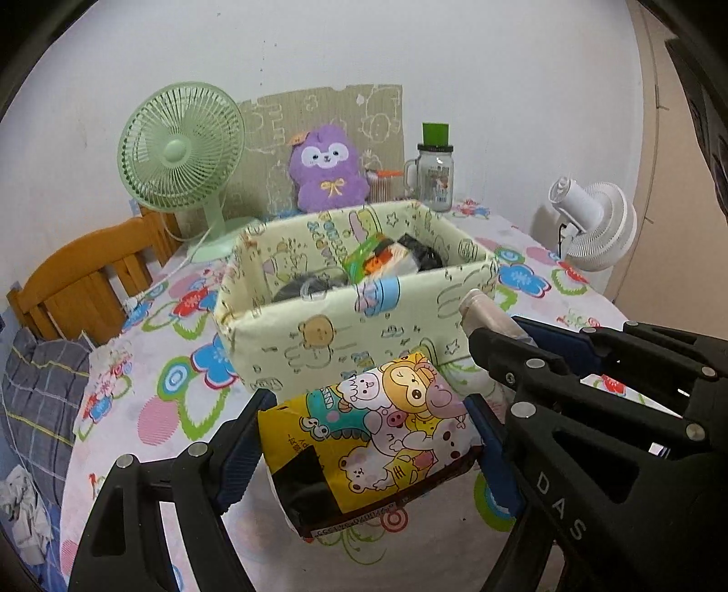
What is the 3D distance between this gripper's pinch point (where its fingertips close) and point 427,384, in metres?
0.037

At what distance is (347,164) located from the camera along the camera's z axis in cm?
47.1

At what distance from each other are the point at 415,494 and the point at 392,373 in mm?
46

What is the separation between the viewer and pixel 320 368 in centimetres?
18.6

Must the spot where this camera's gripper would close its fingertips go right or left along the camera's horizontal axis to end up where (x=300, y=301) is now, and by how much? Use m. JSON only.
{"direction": "left", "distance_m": 0.036}

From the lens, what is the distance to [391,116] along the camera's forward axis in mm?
504

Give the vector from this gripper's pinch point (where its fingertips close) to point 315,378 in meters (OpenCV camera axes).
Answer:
(-0.036, 0.007, 0.062)

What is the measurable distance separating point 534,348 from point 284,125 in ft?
2.018

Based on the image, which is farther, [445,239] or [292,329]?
[445,239]

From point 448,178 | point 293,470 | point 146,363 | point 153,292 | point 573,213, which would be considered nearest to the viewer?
point 293,470

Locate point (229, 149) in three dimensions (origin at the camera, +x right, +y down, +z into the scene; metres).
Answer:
(-0.209, -0.256, 0.329)

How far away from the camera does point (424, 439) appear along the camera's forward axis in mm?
89

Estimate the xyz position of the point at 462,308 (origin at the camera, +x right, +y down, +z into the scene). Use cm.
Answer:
(4.9, -0.5, 14.0)

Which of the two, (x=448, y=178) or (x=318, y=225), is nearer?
(x=318, y=225)

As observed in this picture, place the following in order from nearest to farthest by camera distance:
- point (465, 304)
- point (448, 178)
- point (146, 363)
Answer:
1. point (465, 304)
2. point (146, 363)
3. point (448, 178)

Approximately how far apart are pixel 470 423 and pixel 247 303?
18.0 centimetres

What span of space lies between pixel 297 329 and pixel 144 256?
687 millimetres

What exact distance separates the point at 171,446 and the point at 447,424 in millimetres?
228

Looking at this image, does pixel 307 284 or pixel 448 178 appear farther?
pixel 448 178

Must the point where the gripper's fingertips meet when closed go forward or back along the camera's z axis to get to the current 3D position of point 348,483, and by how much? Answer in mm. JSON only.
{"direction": "back", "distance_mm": 51}

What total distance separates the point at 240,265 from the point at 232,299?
0.053 metres

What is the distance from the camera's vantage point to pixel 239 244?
23.2cm

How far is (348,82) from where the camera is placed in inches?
17.15

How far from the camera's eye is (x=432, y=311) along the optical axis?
0.600 ft

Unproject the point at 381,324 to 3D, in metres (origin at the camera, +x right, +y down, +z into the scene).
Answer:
(0.009, 0.003, 0.176)

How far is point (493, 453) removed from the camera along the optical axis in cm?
7.4

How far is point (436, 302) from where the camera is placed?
7.05 inches
